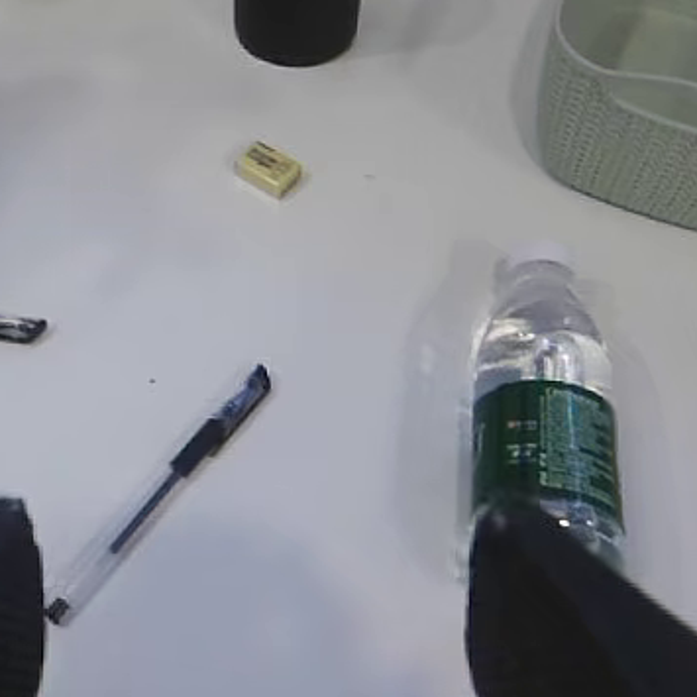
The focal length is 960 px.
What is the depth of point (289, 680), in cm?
39.1
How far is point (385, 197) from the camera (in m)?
0.540
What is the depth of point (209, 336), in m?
0.485
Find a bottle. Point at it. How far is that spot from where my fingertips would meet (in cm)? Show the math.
Where the fingertips would meet: at (250, 521), depth ~ 12.1 cm
Bottle: at (542, 417), depth ~ 39.5 cm
Forward = object depth - fingertip depth = 39.5 - 12.1 = 27.4 cm
Right of the fingertips ~ 11.7 cm
Down from the fingertips ~ 1.4 cm
Straight-line distance = sqrt(forward**2 + right**2 + down**2) = sqrt(27.4**2 + 11.7**2 + 1.4**2) = 29.8 cm
